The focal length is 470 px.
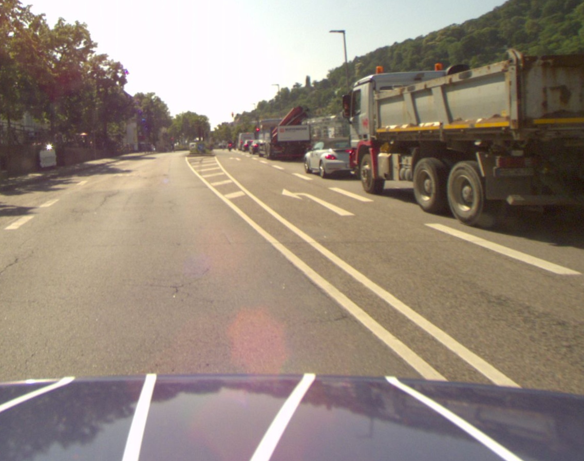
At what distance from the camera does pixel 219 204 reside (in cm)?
1213

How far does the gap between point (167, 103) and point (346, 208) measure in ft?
200

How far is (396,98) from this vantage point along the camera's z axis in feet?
35.1

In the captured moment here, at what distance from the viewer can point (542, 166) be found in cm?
800

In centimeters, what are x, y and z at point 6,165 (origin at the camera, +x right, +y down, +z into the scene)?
(-1258, -257, 1827)

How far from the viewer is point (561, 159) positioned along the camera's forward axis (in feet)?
26.6

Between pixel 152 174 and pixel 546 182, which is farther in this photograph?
pixel 152 174

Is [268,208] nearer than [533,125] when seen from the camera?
No

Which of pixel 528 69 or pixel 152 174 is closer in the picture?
pixel 528 69

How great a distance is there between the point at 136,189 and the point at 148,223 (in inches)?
259

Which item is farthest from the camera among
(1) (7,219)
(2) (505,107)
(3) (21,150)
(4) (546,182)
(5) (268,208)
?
(3) (21,150)

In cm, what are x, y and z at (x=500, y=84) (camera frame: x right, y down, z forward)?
(285, -215, 766)

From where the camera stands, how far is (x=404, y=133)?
35.3ft

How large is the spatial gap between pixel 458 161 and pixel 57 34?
24310 millimetres

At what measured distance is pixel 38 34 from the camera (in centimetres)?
2438

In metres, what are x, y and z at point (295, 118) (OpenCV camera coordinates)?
(0.07, -7.07, 30.51)

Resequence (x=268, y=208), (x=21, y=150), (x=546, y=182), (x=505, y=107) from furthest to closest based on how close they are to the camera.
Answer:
(x=21, y=150), (x=268, y=208), (x=546, y=182), (x=505, y=107)

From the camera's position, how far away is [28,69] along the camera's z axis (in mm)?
19796

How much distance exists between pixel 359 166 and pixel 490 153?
5.69 metres

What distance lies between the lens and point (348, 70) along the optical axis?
2652 centimetres

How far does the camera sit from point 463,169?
33.0 feet

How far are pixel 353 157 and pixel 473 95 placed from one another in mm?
6286

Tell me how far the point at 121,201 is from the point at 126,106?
32968mm
